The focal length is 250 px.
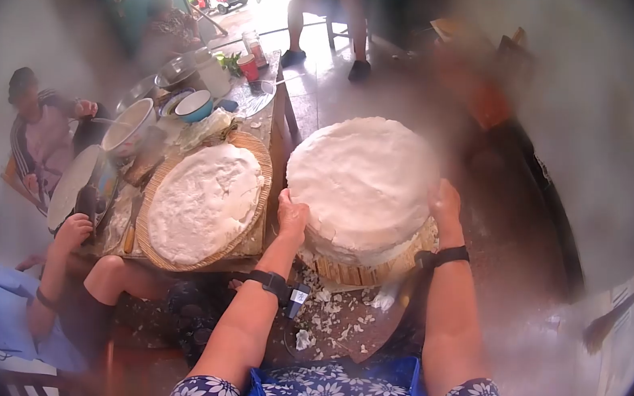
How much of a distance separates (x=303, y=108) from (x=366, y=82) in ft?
1.569

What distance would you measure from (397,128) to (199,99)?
621mm

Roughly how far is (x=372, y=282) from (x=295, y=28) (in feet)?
5.955

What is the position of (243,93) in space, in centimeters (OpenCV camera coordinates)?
(-26.3, -37.3, 79.3)

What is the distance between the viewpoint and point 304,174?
0.585 metres

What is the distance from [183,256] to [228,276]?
118 millimetres

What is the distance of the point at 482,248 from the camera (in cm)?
82.9

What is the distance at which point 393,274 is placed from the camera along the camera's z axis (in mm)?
602

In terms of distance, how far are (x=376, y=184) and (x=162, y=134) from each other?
2.479 feet

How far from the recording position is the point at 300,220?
472 millimetres

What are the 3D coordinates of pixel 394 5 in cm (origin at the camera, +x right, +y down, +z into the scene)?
(73.4, -176.9, 167.4)

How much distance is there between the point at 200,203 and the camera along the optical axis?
21.41 inches

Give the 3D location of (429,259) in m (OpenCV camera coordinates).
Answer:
(0.202, 0.113, 0.402)

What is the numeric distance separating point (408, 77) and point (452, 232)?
1.520m

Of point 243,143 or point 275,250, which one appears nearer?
point 275,250

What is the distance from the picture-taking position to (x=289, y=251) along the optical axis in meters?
0.436

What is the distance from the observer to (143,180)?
64.9 centimetres

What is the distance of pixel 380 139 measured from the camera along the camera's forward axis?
1.963 feet

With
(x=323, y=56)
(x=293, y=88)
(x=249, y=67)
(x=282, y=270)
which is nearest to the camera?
(x=282, y=270)

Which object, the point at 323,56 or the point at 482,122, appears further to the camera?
the point at 323,56

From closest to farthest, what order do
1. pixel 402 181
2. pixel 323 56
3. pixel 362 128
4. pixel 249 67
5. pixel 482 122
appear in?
1. pixel 402 181
2. pixel 362 128
3. pixel 249 67
4. pixel 482 122
5. pixel 323 56

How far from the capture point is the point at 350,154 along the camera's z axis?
59.0 cm
